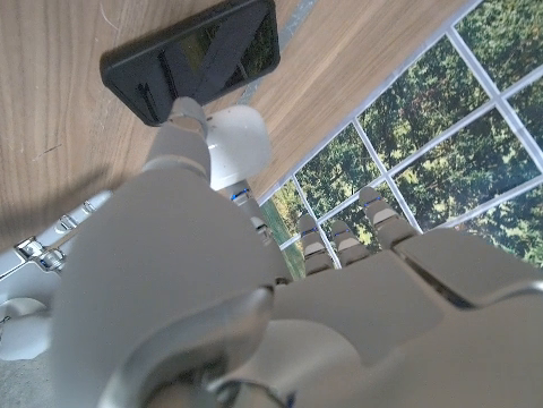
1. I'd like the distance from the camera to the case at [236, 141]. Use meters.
Somewhere near 0.151 meters.
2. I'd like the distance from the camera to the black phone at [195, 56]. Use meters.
Somewhere near 0.252 meters.
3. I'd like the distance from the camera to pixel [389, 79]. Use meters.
Somewhere near 0.454 meters.
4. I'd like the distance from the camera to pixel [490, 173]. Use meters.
Somewhere near 0.379 meters.
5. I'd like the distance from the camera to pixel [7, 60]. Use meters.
Somewhere near 0.210 meters.
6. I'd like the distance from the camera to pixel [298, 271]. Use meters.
Somewhere near 0.668 meters.
